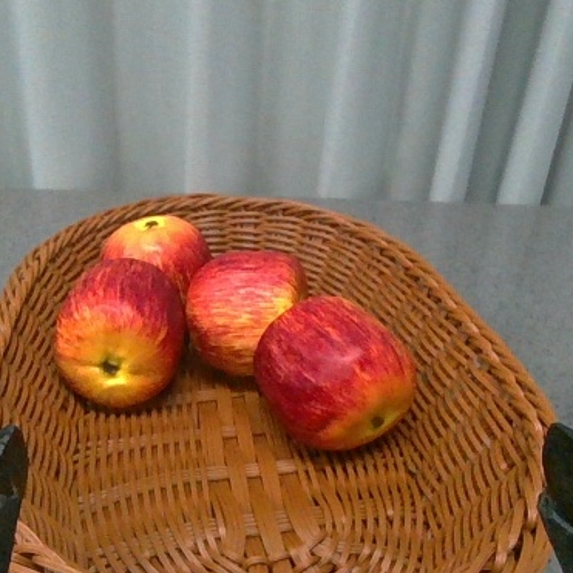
The z-distance from the camera to the streaked apple near <334, 372> is 0.26m.
Measured left/right from the fingertips, the streaked apple near <334, 372> sits 0.04m right.
Straight-line range from the fingertips to the apple basket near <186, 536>: 0.17m.
